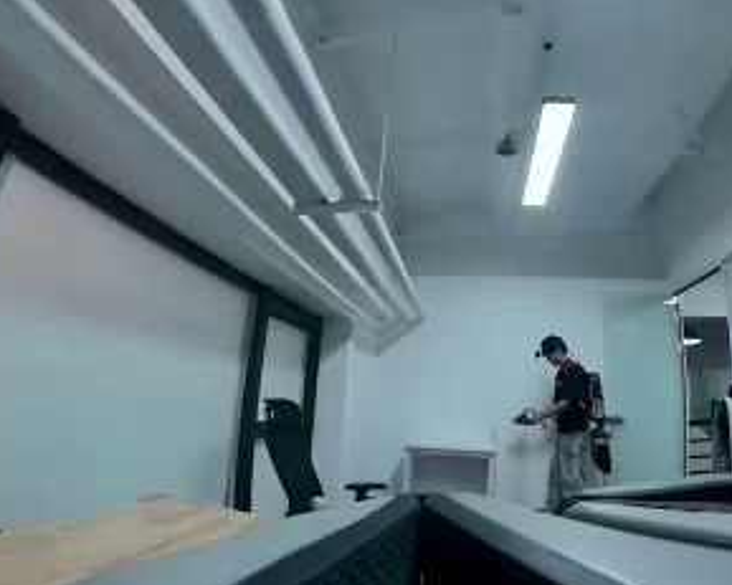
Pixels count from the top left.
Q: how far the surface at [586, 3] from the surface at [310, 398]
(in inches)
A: 133.4in
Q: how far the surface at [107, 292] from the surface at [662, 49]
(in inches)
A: 135.2in
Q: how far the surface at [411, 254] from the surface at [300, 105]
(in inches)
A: 125.6in
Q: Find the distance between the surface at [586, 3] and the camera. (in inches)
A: 69.4in
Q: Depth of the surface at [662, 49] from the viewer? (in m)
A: 1.885m
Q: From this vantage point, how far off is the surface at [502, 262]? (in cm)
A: 398.2cm
